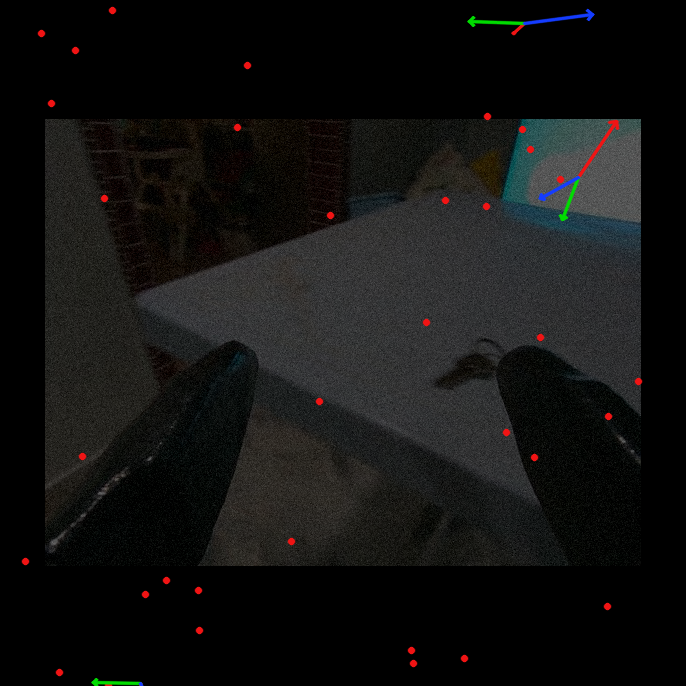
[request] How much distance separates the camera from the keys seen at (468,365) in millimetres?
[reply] 283
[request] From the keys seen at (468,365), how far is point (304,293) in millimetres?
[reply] 185
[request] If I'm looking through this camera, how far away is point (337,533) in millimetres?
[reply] 932
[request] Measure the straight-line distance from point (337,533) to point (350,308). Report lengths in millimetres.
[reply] 764
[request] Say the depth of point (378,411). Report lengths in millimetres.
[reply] 244
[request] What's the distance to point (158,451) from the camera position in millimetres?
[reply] 58
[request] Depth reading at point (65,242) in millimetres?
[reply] 854
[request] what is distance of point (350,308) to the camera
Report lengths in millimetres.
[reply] 366
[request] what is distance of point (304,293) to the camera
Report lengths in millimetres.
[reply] 392
